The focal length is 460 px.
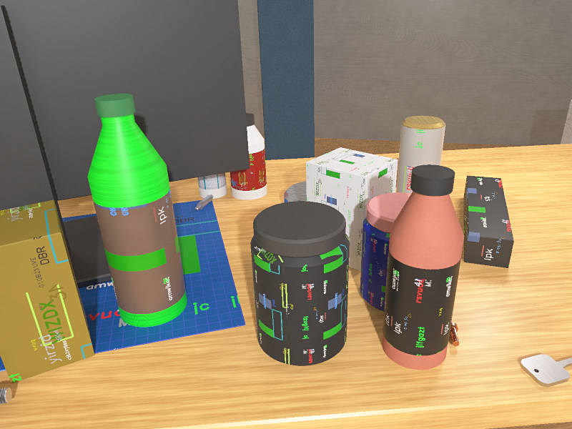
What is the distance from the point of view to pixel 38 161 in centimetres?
48.5

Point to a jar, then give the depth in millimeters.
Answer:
[300, 282], 343 millimeters

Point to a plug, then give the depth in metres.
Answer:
[204, 202], 0.675 metres

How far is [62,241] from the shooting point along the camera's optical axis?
1.162ft

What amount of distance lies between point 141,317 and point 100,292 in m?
0.086

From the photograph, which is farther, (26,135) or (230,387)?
(26,135)

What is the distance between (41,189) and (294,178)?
397 millimetres

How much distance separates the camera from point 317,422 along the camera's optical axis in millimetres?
341

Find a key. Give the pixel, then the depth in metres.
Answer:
(546, 370), 0.368 metres

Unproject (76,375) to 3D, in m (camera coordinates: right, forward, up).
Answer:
(-0.176, 0.385, -0.135)

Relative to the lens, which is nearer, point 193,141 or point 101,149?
point 101,149

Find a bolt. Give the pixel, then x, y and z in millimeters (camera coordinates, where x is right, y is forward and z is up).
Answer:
(454, 334), at (148, 405, -105)

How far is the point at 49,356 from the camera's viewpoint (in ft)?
1.260

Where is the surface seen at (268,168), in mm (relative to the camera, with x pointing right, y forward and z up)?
(-32, 828, 83)

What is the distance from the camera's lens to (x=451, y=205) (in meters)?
0.334

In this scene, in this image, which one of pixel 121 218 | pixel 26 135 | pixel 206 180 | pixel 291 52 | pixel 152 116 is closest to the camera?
pixel 121 218

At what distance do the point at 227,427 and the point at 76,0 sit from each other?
427 millimetres

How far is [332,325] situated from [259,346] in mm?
78

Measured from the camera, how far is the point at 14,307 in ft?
1.167

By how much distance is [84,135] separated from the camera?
516 mm

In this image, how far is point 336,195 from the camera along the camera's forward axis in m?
0.497
